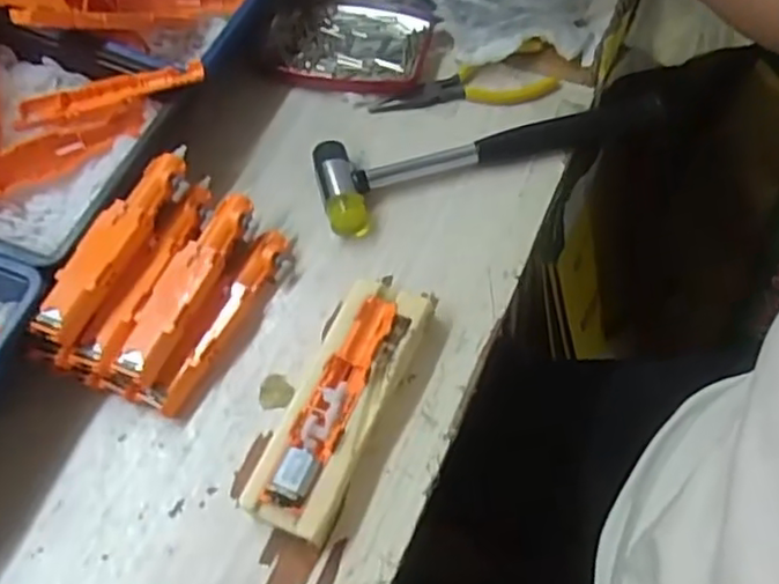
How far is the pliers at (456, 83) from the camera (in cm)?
51.2
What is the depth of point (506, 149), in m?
0.475
